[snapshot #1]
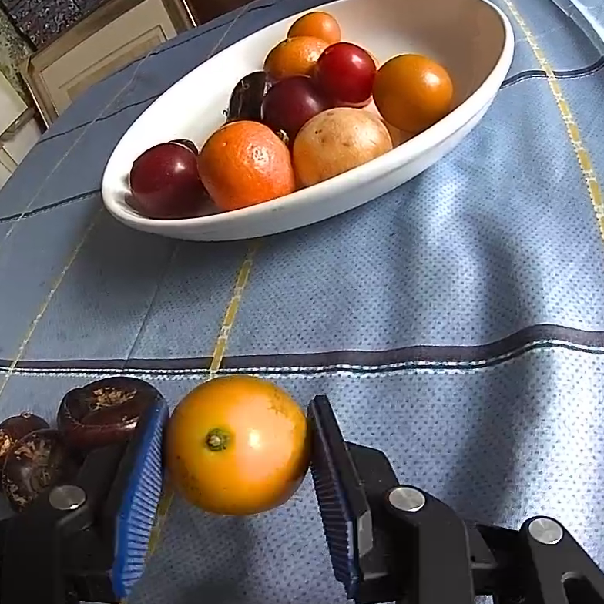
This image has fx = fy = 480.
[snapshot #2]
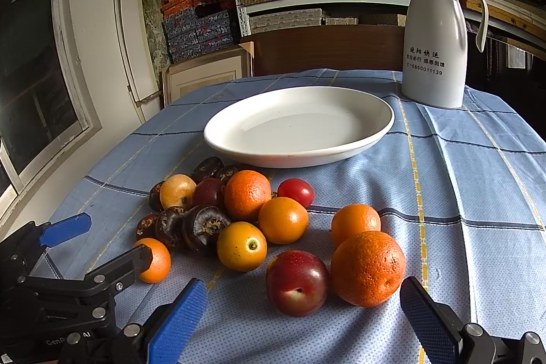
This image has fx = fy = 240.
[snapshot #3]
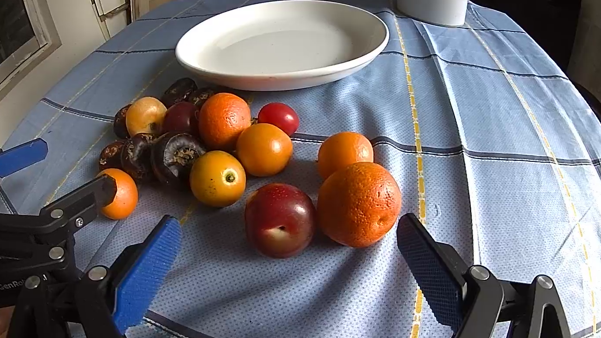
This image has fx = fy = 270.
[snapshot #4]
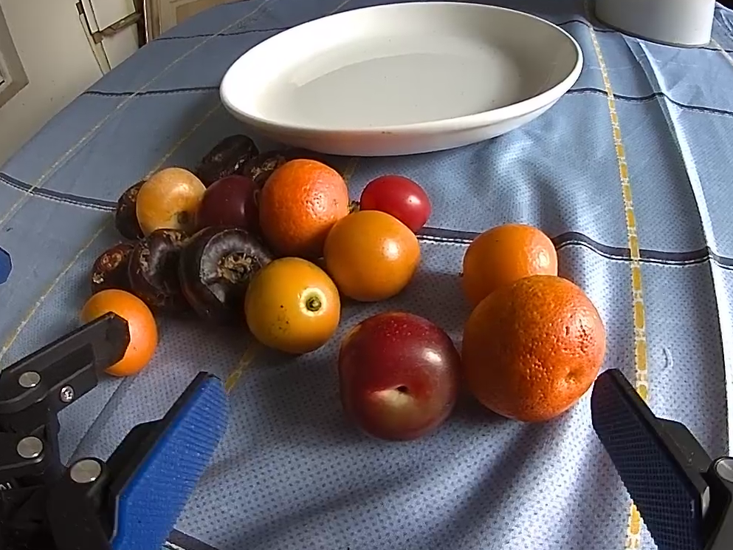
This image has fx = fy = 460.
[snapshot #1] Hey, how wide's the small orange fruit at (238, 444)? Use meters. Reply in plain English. The width across the small orange fruit at (238, 444) works out to 0.032 m.
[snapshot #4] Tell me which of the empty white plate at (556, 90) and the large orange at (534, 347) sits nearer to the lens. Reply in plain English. Of the empty white plate at (556, 90) and the large orange at (534, 347), the one in front from the camera's view is the large orange.
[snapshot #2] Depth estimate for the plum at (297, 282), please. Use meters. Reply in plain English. The plum at (297, 282) is at a depth of 0.130 m.
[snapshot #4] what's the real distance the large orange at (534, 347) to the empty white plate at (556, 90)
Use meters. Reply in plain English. The distance from the large orange at (534, 347) to the empty white plate at (556, 90) is 0.168 m.
